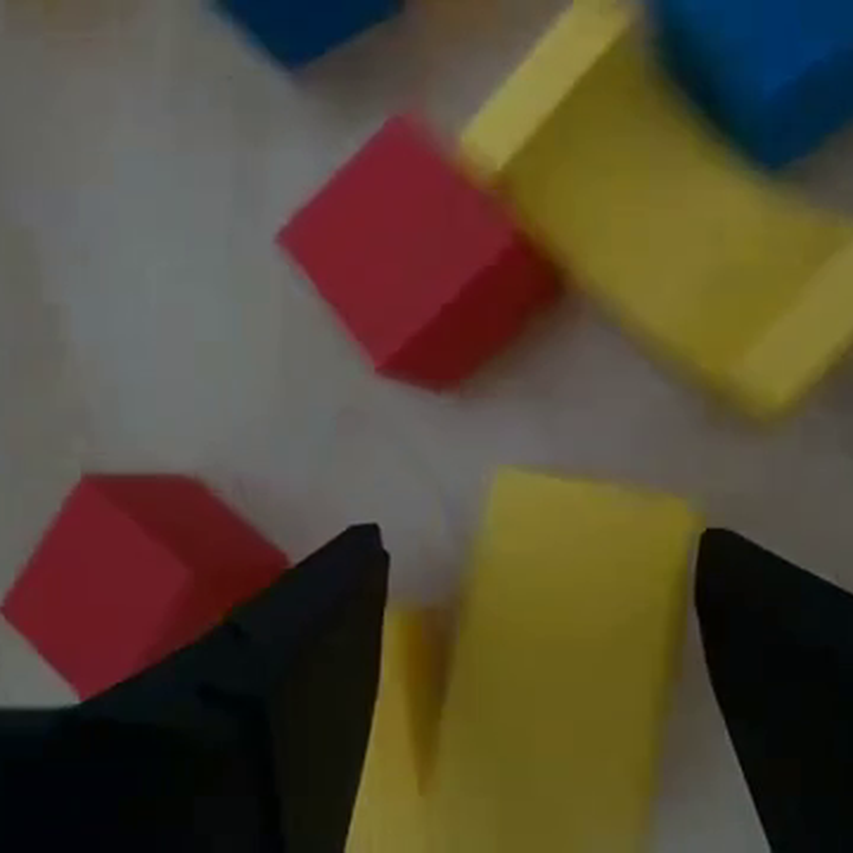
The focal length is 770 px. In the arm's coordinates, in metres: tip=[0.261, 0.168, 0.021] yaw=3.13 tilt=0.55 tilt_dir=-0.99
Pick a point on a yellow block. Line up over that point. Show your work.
Yellow block: at (555, 640)
Spot straight below the gripper: (540, 558)
Offset right in the image ~ 0.004 m
Offset up in the image ~ -0.010 m
Image right, in the arm's axes = (cos(yaw), sin(yaw)) = (cos(3.13), sin(3.13)) = (-1.000, 0.012)
Image up, in the arm's axes = (-sin(yaw), cos(yaw)) = (-0.012, -1.000)
Move = offset right * image right + offset up * image up = 0.004 * (-1.000, 0.012) + (-0.010) * (-0.012, -1.000) = (-0.004, 0.010) m
New position = tip + move = (0.261, 0.168) + (-0.004, 0.010) = (0.257, 0.178) m
Length of the move = sqrt((-0.004)**2 + 0.010**2) = 0.011 m
Lined up before the move (within 0.02 m)? 0.011 < 0.02, so yes
